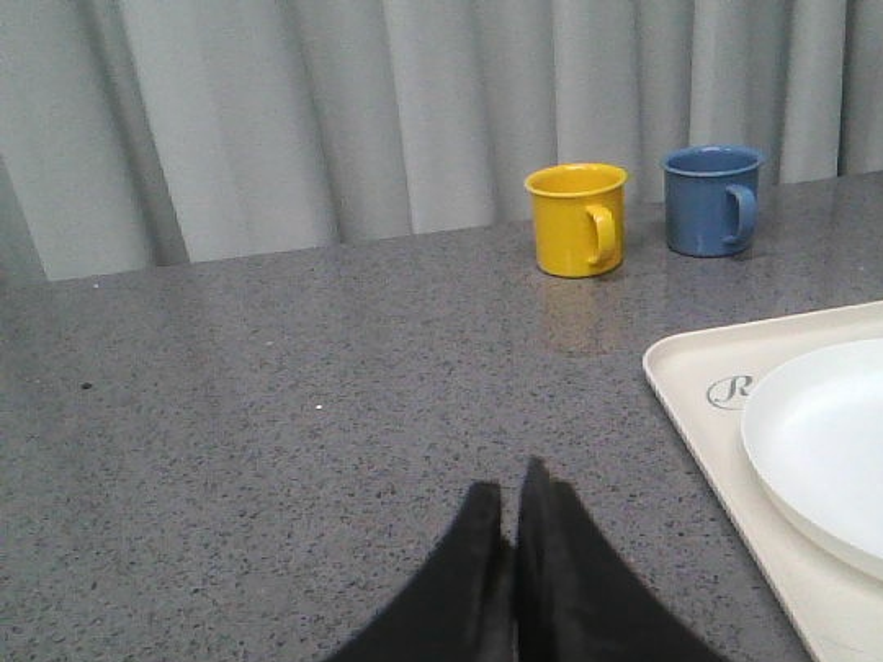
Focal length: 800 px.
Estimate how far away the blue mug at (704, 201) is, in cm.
63.1
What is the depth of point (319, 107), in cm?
68.2
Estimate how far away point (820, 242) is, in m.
0.626
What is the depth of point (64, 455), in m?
0.449
